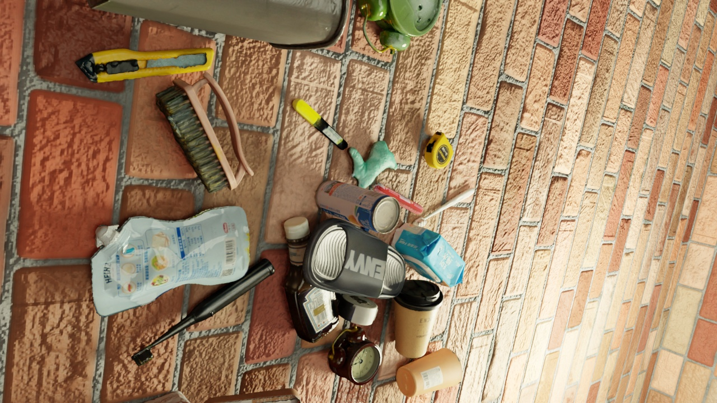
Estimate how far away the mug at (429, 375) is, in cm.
102.9
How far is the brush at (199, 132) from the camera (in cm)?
61.6
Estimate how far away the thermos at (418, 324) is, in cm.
94.8
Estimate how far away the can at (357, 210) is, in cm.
74.9
